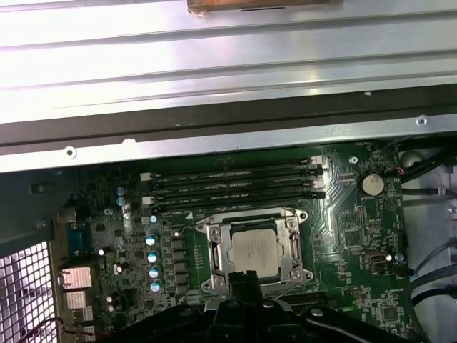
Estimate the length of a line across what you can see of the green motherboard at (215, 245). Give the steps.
Real span ≈ 30.2 cm
Edges: (70, 252), (406, 238)
Span in pixels = √((406 - 70)² + (252 - 238)²) = 336 px
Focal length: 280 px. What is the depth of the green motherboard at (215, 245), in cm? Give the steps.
Depth = focal length · real span / span in pixels = 280 · 30.2 / 336 = 25.2 cm
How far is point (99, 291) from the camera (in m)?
0.254
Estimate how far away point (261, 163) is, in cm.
25.7
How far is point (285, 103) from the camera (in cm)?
10.7
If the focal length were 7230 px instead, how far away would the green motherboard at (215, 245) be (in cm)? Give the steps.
Depth = focal length · real span / span in pixels = 7230 · 30.2 / 336 = 649.8 cm
